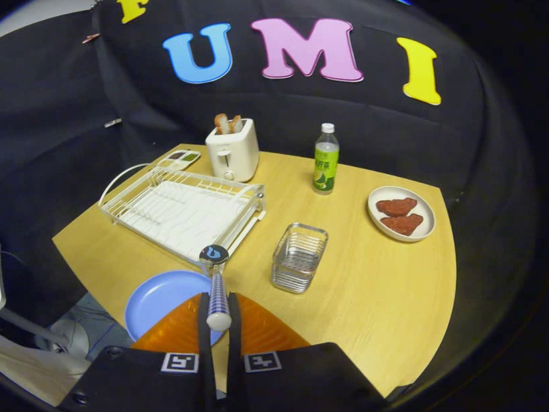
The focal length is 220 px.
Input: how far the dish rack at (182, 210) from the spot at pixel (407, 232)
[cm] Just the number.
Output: 57.1
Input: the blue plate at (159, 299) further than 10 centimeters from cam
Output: Yep.
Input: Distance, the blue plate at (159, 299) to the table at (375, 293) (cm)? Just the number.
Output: 40.6
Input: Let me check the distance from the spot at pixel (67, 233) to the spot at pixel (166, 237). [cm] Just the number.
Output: 37.9
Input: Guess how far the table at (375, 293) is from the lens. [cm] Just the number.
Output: 35.1
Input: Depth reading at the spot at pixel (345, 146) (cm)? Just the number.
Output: 73.4
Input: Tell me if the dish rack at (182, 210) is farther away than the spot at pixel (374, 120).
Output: Nope.
